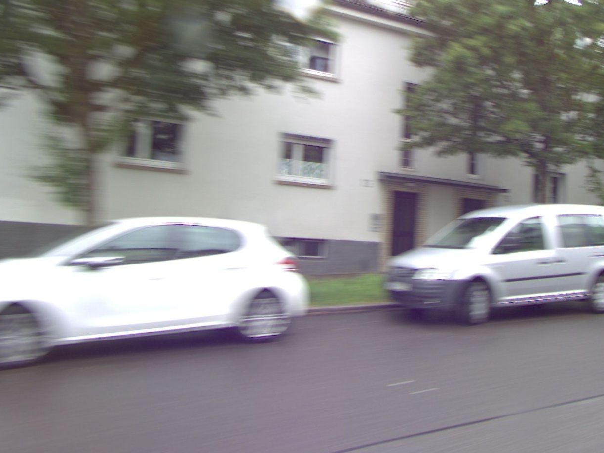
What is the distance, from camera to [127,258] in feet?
18.2

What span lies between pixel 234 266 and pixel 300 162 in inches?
299

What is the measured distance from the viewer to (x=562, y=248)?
25.2 feet

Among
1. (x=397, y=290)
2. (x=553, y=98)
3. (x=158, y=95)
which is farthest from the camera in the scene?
(x=553, y=98)

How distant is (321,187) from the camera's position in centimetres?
1298

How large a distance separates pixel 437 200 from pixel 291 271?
908 centimetres

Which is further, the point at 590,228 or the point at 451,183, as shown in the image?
the point at 451,183

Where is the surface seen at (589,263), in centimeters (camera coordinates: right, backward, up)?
(481, -782, -61)

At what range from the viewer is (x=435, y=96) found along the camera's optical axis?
34.2ft

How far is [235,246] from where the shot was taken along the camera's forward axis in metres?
5.94

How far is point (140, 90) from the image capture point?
813cm

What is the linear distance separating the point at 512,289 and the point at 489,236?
2.81 ft

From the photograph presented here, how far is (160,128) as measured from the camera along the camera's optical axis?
1552 centimetres

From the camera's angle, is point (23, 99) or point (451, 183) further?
point (451, 183)

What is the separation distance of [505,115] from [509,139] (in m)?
1.13

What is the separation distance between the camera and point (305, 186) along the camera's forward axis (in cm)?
1282

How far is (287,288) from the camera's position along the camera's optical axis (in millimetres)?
6073

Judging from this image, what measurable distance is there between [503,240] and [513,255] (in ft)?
0.97

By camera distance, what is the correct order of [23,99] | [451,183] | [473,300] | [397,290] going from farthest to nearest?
[451,183] > [23,99] > [397,290] > [473,300]

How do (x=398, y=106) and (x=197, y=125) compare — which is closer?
(x=197, y=125)

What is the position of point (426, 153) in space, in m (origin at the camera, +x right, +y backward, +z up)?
(3.67, -14.03, 2.07)

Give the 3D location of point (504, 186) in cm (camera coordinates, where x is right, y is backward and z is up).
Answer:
(623, -1450, 118)

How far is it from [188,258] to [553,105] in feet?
30.9
